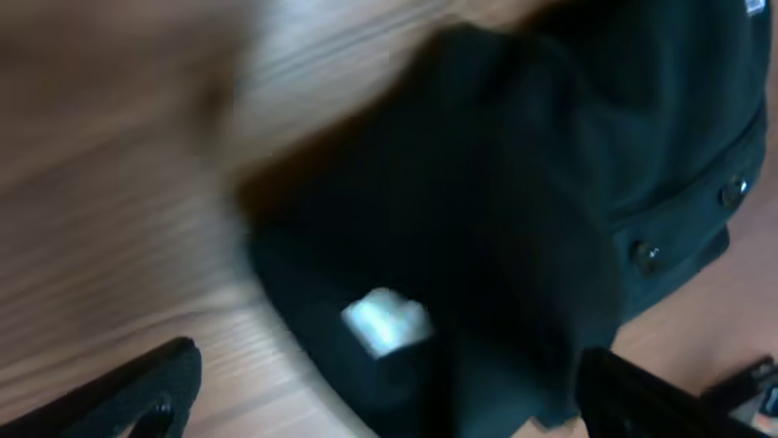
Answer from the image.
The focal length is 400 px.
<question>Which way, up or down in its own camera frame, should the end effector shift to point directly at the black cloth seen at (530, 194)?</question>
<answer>Up</answer>
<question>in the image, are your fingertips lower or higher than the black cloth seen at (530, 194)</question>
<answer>Lower</answer>
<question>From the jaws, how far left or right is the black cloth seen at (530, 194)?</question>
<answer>Right 54 millimetres</answer>
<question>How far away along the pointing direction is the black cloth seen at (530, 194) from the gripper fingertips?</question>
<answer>About 70 millimetres</answer>
